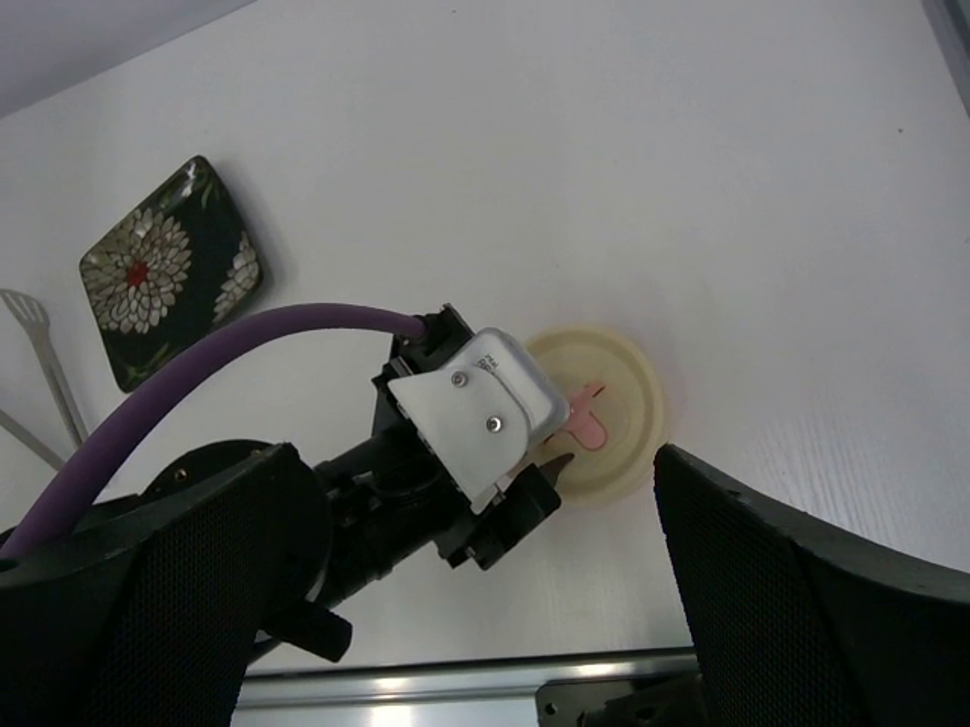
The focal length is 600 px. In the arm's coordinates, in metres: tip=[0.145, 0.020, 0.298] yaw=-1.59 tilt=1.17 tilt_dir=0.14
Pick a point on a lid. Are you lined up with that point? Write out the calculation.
Lid: pixel (614, 432)
Going straight down, the gripper lands at: (607, 499)
Offset right in the picture ≈ 0.007 m
Offset up in the picture ≈ 0.040 m
Picture right, in the arm's axes = (cos(yaw), sin(yaw)) = (cos(-1.59), sin(-1.59)) = (-0.019, -1.000)
Picture up, in the arm's axes = (-sin(yaw), cos(yaw)) = (1.000, -0.019)
Move = offset right × picture right + offset up × picture up = 0.007 × (-0.019, -1.000) + 0.040 × (1.000, -0.019) = (0.040, -0.008) m
New position = tip + move = (0.145, 0.020) + (0.040, -0.008) = (0.185, 0.012) m
Distance to move = √(0.040² + (-0.008)²) = 0.041 m
Lined up (within 0.02 m)? 0.041 ≥ 0.02, so no
